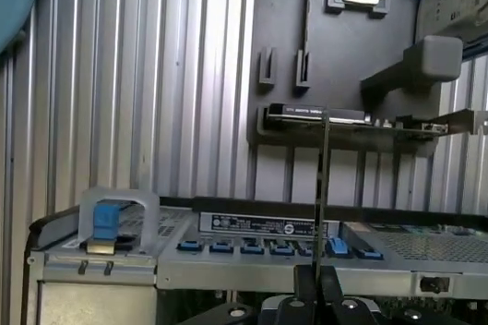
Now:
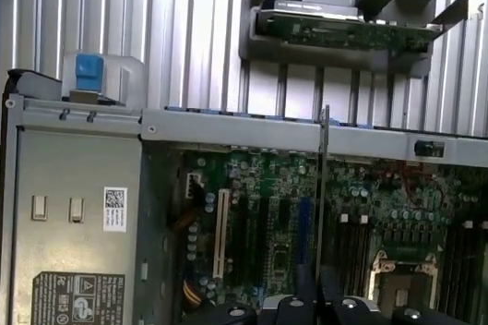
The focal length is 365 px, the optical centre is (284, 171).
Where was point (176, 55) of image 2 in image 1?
[185, 142]
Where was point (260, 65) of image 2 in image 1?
[268, 148]
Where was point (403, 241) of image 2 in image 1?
hidden
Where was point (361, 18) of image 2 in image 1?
[367, 120]
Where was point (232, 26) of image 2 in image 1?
[239, 111]
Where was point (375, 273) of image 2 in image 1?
out of view
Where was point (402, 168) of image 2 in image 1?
hidden
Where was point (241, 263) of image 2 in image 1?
out of view
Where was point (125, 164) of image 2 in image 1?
[141, 310]
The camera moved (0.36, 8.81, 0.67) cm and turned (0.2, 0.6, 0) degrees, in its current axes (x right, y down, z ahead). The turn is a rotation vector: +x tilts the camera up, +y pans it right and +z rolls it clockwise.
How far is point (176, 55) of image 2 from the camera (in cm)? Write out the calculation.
Same point in image 1: (185, 142)
Lens distortion: small
Corrected for the turn = (185, 142) rotated by (-0.2, -0.6, 0) degrees = (181, 143)
Disparity in y = 143 − 55 = 88 px
Pixels from centre = 143 − 171 = -28 px
Depth = (focal length × move down − pixels from centre × move ahead) / disparity = (365 × 8.81 − (-28) × 0.67) / 88 = (3215.65 − (-18.76)) / 88 = 3234.41 / 88 = 36.8 cm
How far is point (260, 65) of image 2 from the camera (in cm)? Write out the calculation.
Same point in image 1: (268, 148)
Lens distortion: small
Corrected for the turn = (268, 148) rotated by (-0.2, -0.6, 0) degrees = (264, 149)
Disparity in y = 149 − 65 = 84 px
Pixels from centre = 149 − 171 = -22 px
Depth = (focal length × move down − pixels from centre × move ahead) / disparity = (365 × 8.81 − (-22) × 0.67) / 84 = (3215.65 − (-14.74)) / 84 = 3230.39 / 84 = 38.5 cm
